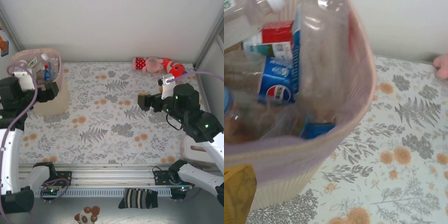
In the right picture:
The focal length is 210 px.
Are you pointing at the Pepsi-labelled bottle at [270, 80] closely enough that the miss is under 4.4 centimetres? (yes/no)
no
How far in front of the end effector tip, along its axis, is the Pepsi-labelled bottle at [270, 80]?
14.8 centimetres
